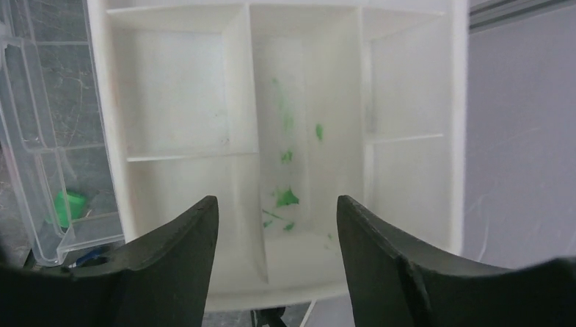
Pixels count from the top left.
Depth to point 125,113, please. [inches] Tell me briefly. Point 125,113 sits 5.5 in from the camera.
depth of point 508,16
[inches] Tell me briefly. Looking through the camera, point 508,16 is about 18.6 in away.
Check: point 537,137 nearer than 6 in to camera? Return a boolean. False
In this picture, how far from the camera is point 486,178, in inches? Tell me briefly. Along the camera's viewing axis, point 486,178 is 15.3 in out.
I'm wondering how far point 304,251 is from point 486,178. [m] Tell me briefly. Between point 486,178 and point 304,251, the distance is 0.315 m.
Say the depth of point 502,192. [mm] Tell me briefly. The camera is separated from point 502,192 by 367 mm.
